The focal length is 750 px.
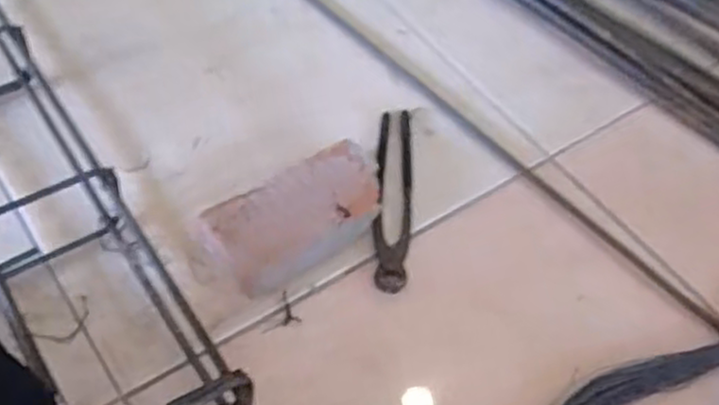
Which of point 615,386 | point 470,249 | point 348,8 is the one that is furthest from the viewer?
point 348,8

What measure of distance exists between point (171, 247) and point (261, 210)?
94 mm

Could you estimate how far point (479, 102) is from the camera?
85.3 cm

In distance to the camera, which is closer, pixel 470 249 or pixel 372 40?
pixel 470 249

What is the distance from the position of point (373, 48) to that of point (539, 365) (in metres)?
0.415

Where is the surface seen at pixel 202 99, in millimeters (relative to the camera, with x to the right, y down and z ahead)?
(-174, -114, 818)

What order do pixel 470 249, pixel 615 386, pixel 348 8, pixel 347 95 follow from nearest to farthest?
1. pixel 615 386
2. pixel 470 249
3. pixel 347 95
4. pixel 348 8

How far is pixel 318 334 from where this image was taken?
66.3 cm

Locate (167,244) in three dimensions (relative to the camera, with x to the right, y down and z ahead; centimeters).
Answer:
(-18.1, 4.0, 69.2)

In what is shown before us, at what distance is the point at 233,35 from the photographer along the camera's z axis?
34.27 inches

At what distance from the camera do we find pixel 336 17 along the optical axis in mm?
916

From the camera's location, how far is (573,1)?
958mm

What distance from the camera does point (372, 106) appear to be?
2.703 ft

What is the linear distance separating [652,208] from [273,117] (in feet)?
1.333

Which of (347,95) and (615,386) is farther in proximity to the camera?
(347,95)

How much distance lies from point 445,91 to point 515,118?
0.082 m

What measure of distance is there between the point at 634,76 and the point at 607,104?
0.177 ft

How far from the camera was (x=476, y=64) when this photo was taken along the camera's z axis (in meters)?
0.878

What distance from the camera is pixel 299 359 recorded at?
25.46 inches

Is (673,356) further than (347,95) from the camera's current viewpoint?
No

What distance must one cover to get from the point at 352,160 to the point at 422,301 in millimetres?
151

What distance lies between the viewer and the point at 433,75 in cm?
87.4

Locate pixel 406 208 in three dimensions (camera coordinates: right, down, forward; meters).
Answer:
(0.046, 0.006, 0.770)
